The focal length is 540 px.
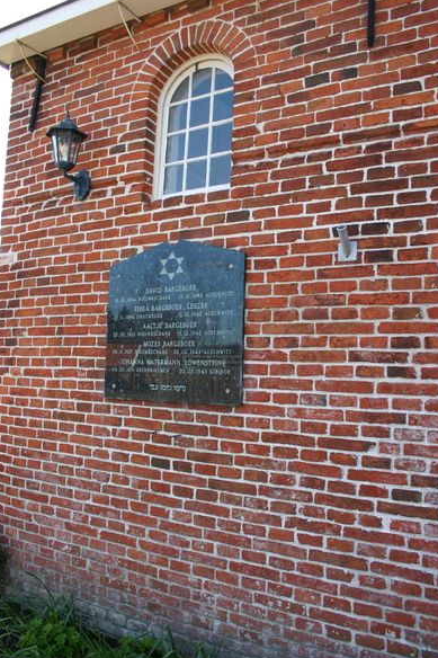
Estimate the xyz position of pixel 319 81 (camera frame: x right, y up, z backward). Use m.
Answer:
(0.63, 1.55, -3.39)

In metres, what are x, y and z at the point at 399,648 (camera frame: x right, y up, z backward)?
(0.92, -1.63, -2.75)

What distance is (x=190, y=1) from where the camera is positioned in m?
4.05

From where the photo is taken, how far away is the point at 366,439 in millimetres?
2973

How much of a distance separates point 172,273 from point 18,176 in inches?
81.7

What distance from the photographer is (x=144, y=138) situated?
13.4 ft

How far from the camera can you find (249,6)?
12.3 feet

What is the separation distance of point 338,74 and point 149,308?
1.95 meters

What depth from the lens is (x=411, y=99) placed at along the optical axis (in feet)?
10.1

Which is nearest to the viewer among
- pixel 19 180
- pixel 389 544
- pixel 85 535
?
pixel 389 544

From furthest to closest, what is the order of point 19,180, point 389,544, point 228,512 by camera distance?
point 19,180
point 228,512
point 389,544

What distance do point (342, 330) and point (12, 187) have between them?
334 cm

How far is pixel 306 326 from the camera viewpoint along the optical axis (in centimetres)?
324

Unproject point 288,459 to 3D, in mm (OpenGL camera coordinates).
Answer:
(415, -773, -3191)

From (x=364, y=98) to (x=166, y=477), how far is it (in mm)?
2711

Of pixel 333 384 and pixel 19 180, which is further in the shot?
pixel 19 180

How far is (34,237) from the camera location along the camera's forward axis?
4.59 metres

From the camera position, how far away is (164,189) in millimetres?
4164

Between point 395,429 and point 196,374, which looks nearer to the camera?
point 395,429

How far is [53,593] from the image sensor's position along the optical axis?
13.3 feet

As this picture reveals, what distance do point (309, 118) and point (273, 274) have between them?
3.30ft

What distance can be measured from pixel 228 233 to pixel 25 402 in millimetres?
2243
